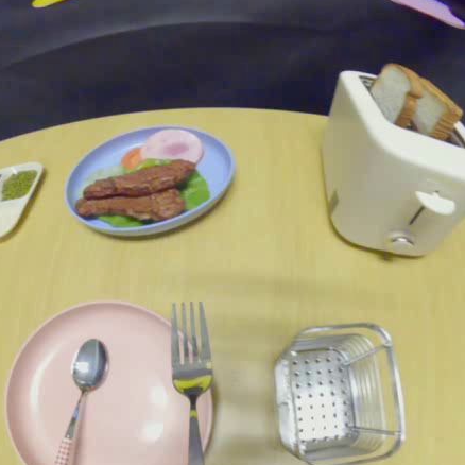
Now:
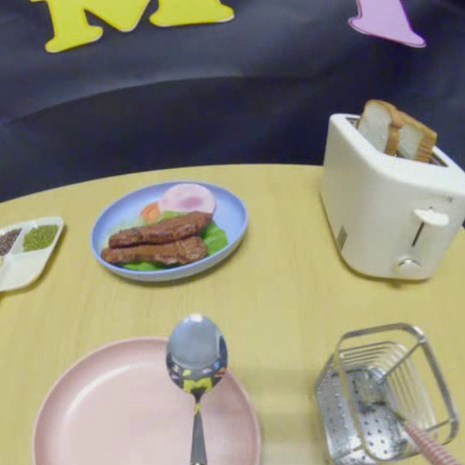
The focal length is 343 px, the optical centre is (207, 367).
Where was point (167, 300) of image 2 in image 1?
[139, 257]
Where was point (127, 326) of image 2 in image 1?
[99, 283]
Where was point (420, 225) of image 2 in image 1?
[421, 208]
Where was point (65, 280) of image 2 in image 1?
[40, 231]
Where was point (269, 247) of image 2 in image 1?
[253, 203]
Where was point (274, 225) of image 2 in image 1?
[262, 179]
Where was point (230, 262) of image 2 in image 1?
[210, 217]
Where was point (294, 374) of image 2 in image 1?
[260, 344]
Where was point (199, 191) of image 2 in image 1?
[186, 137]
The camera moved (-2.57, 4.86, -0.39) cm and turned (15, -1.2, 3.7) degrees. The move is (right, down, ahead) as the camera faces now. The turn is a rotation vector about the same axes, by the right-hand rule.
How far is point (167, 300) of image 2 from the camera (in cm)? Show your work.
In image 1: (139, 257)
Lens distortion: too large to triangulate
Estimated depth ≈ 37.0 cm
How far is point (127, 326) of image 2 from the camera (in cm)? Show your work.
In image 1: (99, 283)
Lens distortion: too large to triangulate
Estimated depth ≈ 35.7 cm
